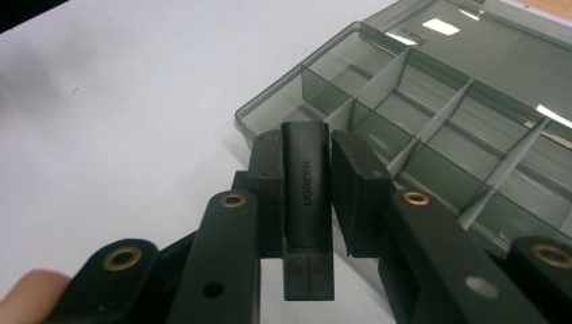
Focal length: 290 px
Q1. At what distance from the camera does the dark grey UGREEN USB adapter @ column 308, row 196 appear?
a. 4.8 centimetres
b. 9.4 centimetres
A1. b.

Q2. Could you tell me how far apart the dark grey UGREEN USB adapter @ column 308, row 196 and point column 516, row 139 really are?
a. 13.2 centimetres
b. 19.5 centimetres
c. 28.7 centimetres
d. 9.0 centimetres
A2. b.

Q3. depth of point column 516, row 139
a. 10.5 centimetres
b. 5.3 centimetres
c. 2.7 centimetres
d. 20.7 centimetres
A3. d.

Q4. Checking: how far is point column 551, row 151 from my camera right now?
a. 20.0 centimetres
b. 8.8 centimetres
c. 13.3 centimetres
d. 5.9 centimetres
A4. a.

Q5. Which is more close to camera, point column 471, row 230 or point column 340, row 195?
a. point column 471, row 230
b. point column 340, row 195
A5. b.

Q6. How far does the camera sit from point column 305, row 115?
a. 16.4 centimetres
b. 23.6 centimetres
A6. b.

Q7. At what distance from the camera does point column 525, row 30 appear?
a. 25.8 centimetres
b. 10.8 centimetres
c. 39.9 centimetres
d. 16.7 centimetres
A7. a.

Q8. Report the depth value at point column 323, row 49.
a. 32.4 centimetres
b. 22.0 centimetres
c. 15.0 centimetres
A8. b.

